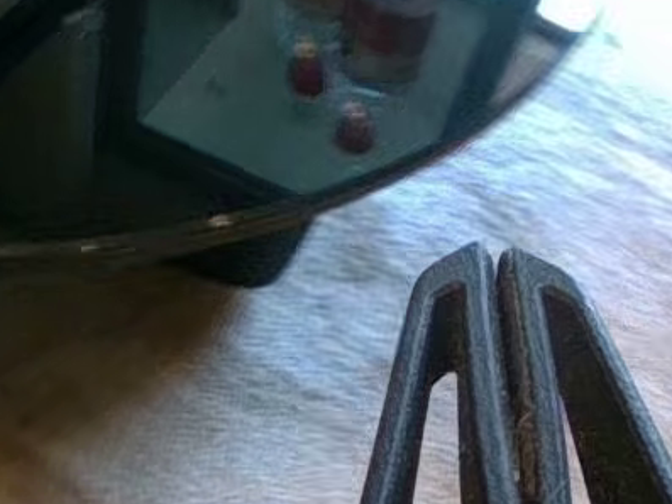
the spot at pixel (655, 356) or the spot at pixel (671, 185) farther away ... spot at pixel (671, 185)
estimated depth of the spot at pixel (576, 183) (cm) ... 122
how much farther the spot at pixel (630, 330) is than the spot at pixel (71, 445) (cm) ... 21
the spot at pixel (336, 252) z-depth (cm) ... 108
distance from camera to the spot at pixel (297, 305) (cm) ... 102
